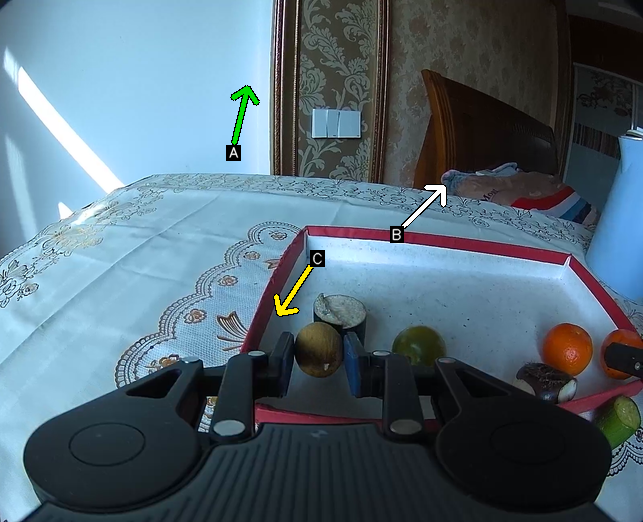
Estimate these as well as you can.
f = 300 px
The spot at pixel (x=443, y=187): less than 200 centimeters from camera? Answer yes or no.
yes
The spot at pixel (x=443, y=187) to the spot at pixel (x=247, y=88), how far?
~77.9 centimeters
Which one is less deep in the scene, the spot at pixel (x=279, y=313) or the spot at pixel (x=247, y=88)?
the spot at pixel (x=279, y=313)
